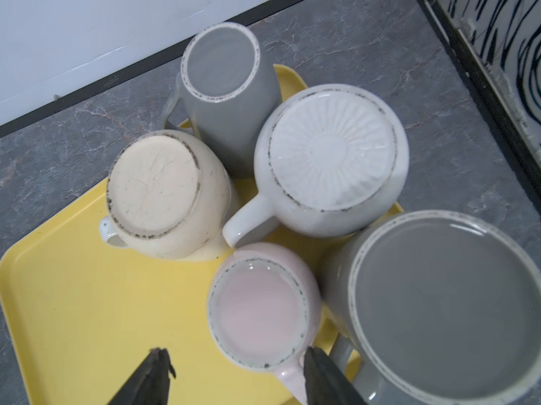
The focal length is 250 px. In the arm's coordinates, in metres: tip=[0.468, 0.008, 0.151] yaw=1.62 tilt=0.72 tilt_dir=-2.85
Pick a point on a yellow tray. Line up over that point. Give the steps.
Yellow tray: at (93, 306)
Going straight down, the gripper lands at: (246, 340)
Gap right in the picture ≈ -0.176 m
Gap up in the picture ≈ 0.005 m
Picture right, in the arm's axes = (cos(yaw), sin(yaw)) = (cos(1.62), sin(1.62)) = (-0.049, 0.999)
Picture up, in the arm's axes = (-sin(yaw), cos(yaw)) = (-0.999, -0.049)
Move = gap right × picture right + gap up × picture up = -0.176 × (-0.049, 0.999) + 0.005 × (-0.999, -0.049) = (0.004, -0.176) m
Target = tip + move = (0.468, 0.008) + (0.004, -0.176) = (0.472, -0.168) m
Length of the move = √(0.004² + (-0.176)²) = 0.176 m
Lined up before the move (within 0.02 m)? 0.176 ≥ 0.02, so no
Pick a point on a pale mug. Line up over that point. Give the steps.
Pale mug: at (172, 195)
Going straight down, the gripper lands at: (246, 340)
Gap right in the picture ≈ -0.047 m
Gap up in the picture ≈ 0.076 m
Picture right, in the arm's axes = (cos(yaw), sin(yaw)) = (cos(1.62), sin(1.62)) = (-0.049, 0.999)
Picture up, in the arm's axes = (-sin(yaw), cos(yaw)) = (-0.999, -0.049)
Move = gap right × picture right + gap up × picture up = -0.047 × (-0.049, 0.999) + 0.076 × (-0.999, -0.049) = (-0.074, -0.051) m
Target = tip + move = (0.468, 0.008) + (-0.074, -0.051) = (0.394, -0.043) m
Length of the move = √((-0.074)² + (-0.051)²) = 0.090 m
Lined up before the move (within 0.02 m)? 0.090 ≥ 0.02, so no
